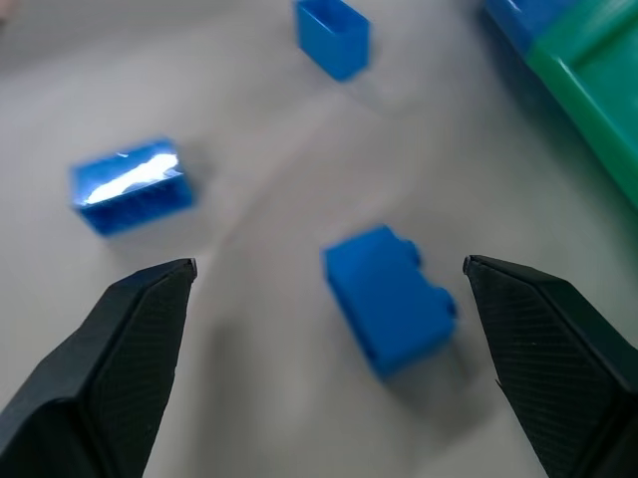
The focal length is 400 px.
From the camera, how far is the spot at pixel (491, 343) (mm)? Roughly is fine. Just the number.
89
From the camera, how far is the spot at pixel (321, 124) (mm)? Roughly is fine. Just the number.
153
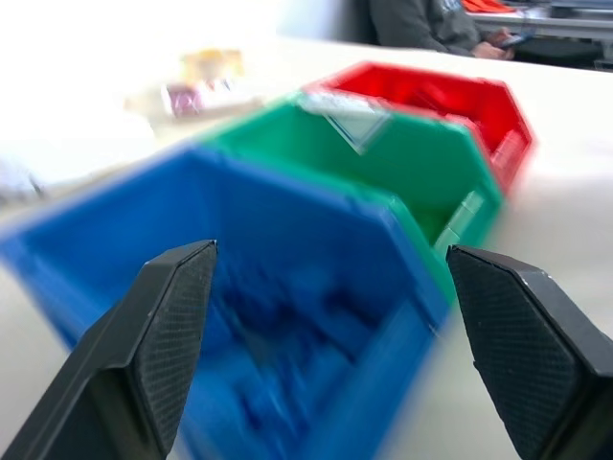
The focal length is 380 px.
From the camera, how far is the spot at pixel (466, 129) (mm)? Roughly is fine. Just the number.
250
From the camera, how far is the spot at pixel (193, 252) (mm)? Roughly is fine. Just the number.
88
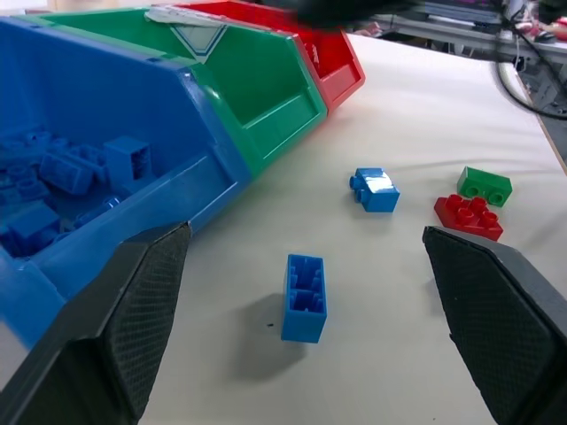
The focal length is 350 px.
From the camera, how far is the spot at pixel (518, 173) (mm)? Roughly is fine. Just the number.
306
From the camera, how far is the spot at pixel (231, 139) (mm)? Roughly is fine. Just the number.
179
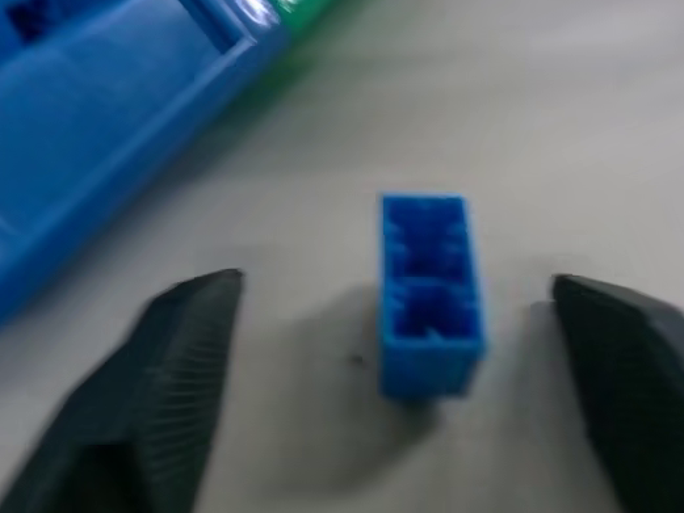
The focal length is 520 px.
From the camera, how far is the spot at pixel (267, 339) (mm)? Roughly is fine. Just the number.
106
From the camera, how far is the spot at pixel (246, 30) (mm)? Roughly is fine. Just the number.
116
